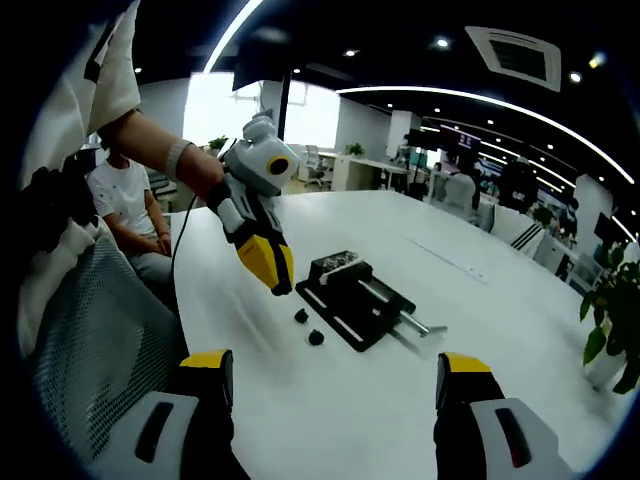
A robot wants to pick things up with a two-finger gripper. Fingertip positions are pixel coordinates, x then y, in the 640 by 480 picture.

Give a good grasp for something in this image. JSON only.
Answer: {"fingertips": [[300, 338], [331, 343]]}

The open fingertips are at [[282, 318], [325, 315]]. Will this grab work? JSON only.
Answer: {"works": false, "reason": "blocked"}

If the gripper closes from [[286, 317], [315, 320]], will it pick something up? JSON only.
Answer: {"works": true}

